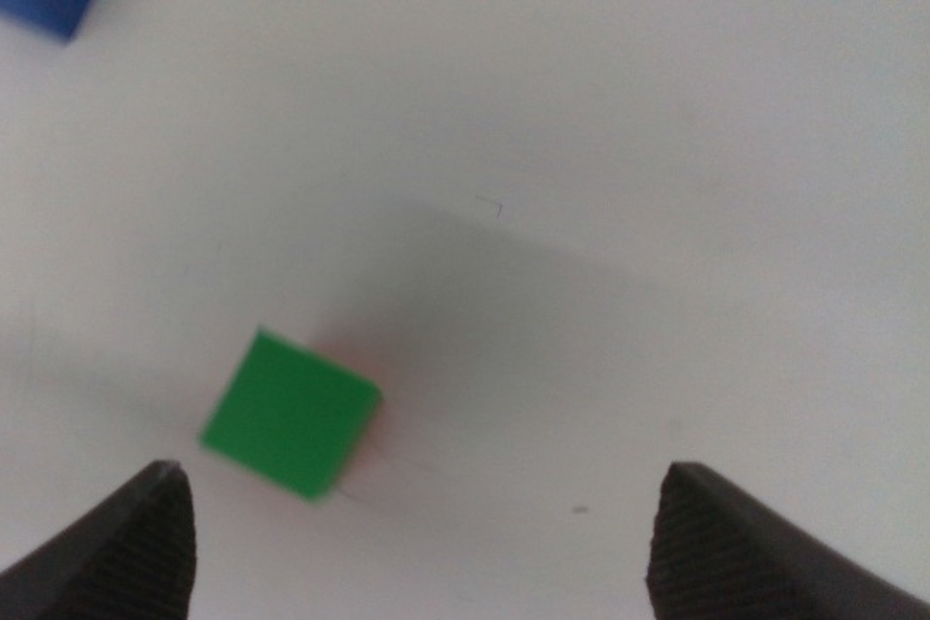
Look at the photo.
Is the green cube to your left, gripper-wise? Yes
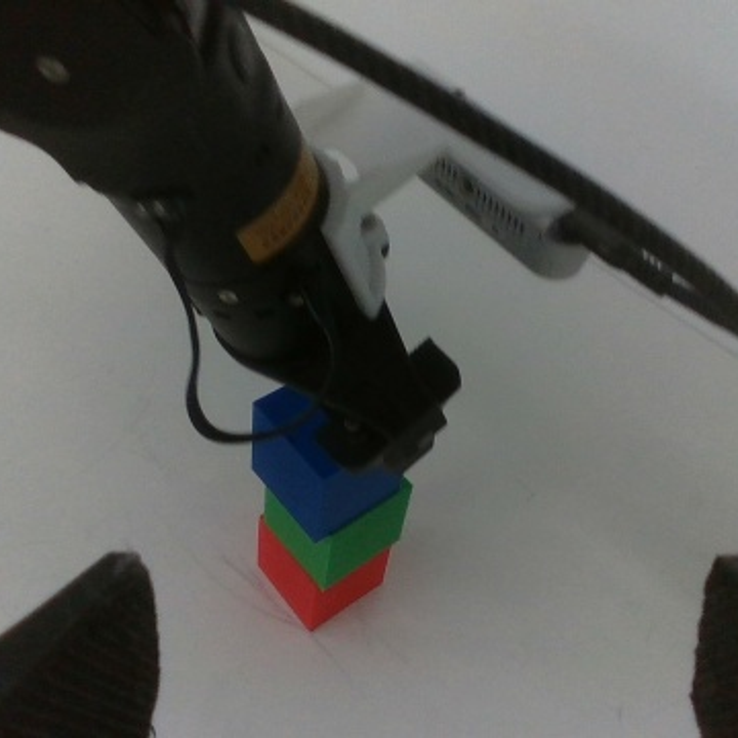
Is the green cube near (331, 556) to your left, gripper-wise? Yes
